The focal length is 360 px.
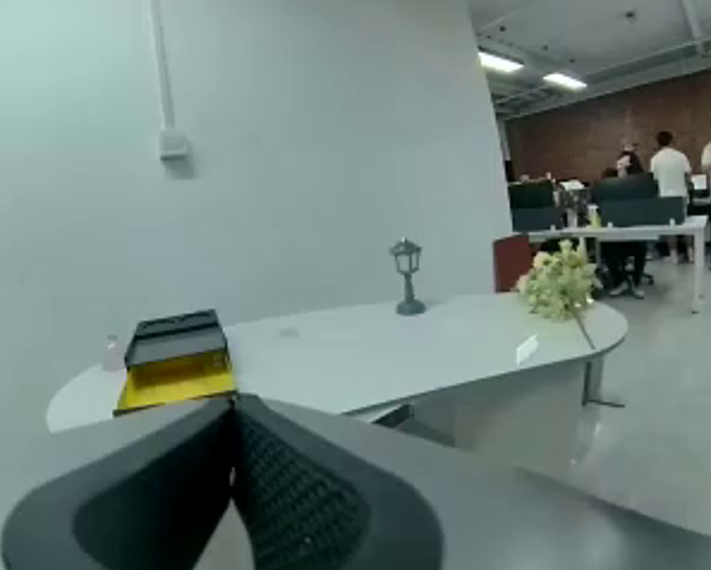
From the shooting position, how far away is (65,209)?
2.738ft

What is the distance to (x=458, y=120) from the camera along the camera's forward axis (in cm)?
197.5

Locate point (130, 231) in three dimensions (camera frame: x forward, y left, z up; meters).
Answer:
(0.969, 0.693, 0.155)

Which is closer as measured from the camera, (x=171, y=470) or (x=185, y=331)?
(x=171, y=470)

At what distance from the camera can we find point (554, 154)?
4835 mm

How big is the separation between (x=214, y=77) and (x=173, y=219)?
1.798 ft

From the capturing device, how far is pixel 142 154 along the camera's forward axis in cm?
96.5

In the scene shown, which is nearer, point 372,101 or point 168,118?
point 168,118

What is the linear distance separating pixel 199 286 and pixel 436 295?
1.19 m

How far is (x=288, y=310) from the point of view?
1349 millimetres

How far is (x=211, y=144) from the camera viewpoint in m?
1.11

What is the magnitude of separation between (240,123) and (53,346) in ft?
3.26

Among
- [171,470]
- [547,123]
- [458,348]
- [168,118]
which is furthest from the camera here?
[547,123]

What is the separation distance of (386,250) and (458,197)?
0.62m

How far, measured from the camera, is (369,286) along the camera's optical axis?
159.7cm

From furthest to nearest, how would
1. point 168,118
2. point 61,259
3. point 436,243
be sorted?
1. point 436,243
2. point 168,118
3. point 61,259

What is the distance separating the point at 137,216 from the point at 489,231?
1902 millimetres

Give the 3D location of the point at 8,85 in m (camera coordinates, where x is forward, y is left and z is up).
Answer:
(0.659, 1.033, 0.598)

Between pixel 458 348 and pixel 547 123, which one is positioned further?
pixel 547 123

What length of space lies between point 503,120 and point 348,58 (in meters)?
4.61

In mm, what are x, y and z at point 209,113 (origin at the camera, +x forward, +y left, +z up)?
(1092, 488, 597)

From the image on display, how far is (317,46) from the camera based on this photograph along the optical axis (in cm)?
135.6

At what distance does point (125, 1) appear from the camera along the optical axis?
33.29 inches
